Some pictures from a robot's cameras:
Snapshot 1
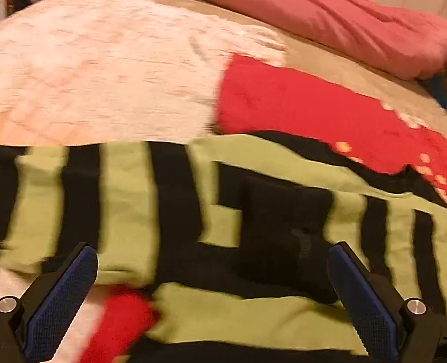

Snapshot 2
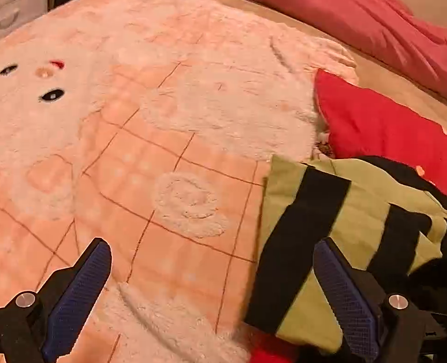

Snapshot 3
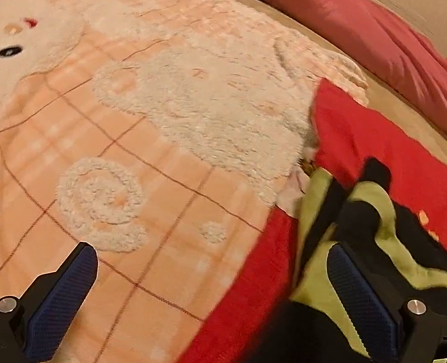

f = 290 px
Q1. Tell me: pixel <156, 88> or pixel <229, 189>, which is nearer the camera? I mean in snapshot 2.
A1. pixel <229, 189>

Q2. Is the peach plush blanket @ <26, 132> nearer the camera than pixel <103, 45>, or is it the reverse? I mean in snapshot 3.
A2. peach plush blanket @ <26, 132>

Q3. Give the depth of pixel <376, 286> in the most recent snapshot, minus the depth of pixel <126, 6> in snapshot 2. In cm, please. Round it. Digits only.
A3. -46

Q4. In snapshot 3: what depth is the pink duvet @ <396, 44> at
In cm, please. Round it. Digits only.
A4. 57

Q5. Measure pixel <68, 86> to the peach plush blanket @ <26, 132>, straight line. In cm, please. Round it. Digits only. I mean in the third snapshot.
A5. 7

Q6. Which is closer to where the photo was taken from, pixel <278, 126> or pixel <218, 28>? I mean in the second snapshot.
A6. pixel <278, 126>

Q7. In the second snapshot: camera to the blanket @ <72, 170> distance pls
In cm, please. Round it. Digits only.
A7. 25

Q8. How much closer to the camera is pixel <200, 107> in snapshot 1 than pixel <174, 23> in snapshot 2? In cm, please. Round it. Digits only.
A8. 14

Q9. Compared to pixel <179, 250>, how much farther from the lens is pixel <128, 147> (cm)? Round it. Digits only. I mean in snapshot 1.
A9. 6

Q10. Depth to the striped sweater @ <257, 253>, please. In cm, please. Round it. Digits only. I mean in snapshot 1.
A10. 20

